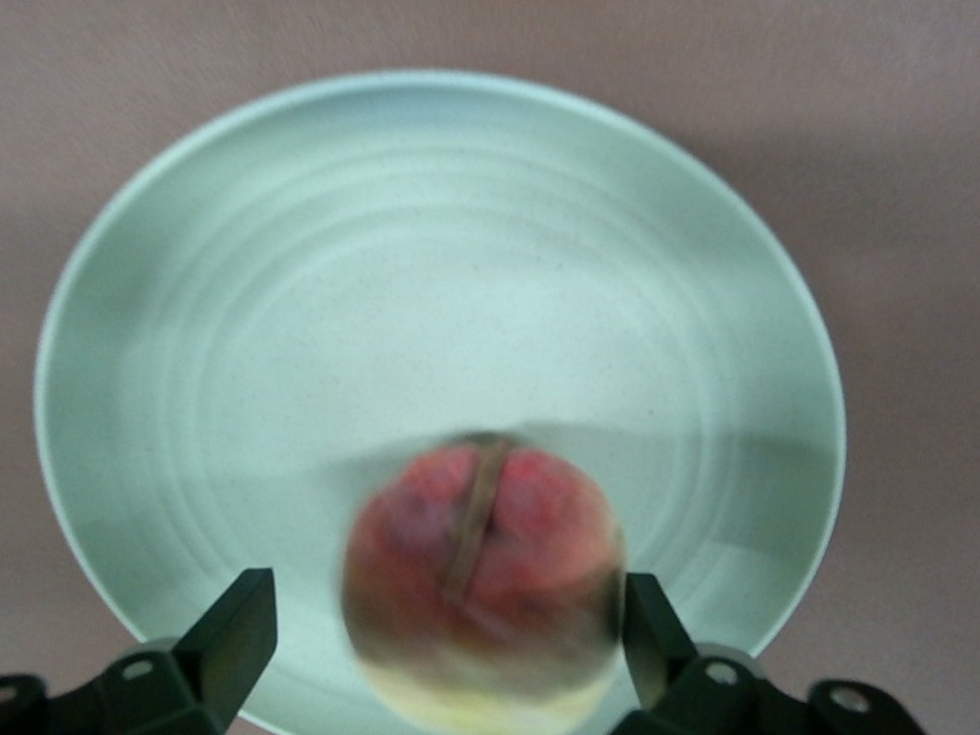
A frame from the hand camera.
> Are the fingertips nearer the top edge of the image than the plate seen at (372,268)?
no
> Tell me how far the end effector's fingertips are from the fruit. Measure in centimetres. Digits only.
2.6
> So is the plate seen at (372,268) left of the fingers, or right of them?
left
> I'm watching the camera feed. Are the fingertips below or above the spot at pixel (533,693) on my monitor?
above
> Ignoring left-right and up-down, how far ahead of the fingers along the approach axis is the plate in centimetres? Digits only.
1.6
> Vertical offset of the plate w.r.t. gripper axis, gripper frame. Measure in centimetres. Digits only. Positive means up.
8.7
